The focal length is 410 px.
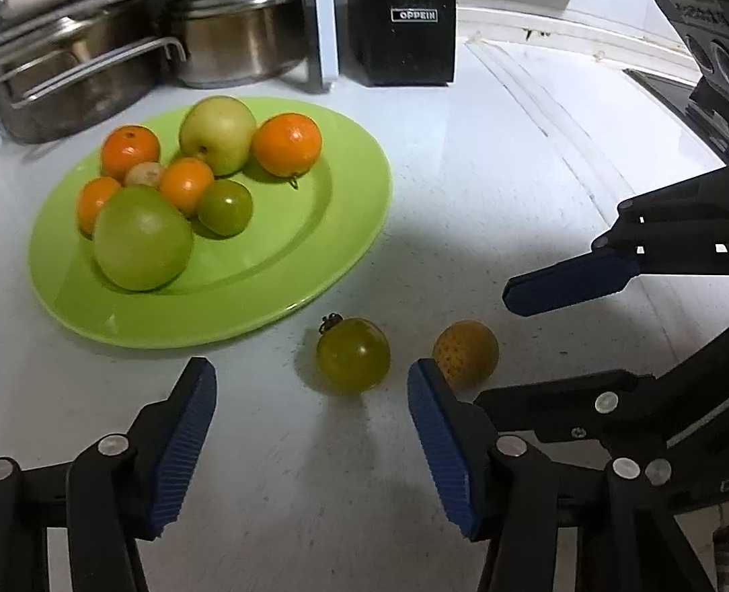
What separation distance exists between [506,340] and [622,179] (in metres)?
0.193

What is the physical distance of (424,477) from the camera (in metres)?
0.142

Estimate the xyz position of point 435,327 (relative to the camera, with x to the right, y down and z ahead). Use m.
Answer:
(0.032, 0.014, 0.184)

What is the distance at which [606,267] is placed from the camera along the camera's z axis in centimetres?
13.9

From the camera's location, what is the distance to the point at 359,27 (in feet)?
1.059

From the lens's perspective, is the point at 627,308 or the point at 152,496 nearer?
the point at 152,496

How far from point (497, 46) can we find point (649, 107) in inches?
8.34

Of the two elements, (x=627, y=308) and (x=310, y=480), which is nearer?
(x=310, y=480)

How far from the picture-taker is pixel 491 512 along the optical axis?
0.223ft

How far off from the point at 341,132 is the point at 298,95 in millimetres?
113

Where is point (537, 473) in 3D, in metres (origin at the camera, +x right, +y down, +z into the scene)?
(0.035, 0.036, 0.072)

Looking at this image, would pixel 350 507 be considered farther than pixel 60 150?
No

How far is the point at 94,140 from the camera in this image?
295 millimetres

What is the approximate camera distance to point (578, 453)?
0.478 ft

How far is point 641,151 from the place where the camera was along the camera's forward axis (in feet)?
0.982

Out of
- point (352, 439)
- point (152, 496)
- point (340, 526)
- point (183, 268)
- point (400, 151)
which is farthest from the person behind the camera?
point (400, 151)

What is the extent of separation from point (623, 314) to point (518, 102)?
0.782 feet

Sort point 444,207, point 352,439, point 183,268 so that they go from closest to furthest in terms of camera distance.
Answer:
1. point 352,439
2. point 183,268
3. point 444,207

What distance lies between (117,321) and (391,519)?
0.138m

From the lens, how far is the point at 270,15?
307mm

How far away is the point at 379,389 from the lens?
0.165 meters

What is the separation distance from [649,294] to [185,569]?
0.257m

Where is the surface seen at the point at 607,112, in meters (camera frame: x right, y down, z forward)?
(0.258, -0.179, 0.344)
